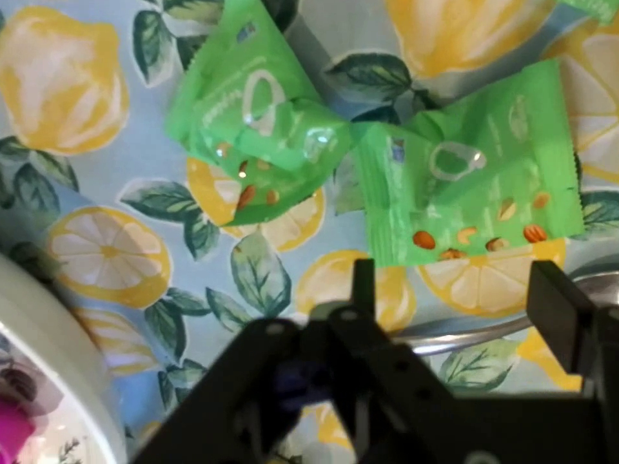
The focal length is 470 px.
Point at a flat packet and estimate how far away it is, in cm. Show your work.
Location: (471, 174)
Endpoints: (361, 186), (573, 146)
Span in the image = sqrt((573 - 361)**2 + (186 - 146)**2) = 216 px
True span ~ 9.0 cm
Distance = focal length * true span / span in the image = 470 * 9.0 / 216 = 19.6 cm
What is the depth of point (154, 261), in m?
0.288
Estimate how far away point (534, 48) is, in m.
0.190
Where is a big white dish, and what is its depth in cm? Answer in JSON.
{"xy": [44, 328], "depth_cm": 25.2}
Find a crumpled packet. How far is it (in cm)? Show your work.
Location: (265, 129)
Endpoints: (198, 53), (303, 199)
Span in the image = sqrt((303 - 198)**2 + (199 - 53)**2) = 180 px
True span ~ 7.8 cm
Distance = focal length * true span / span in the image = 470 * 7.8 / 180 = 20.4 cm
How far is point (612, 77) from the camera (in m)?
0.190
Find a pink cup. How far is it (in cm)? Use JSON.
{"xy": [9, 419], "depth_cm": 36.1}
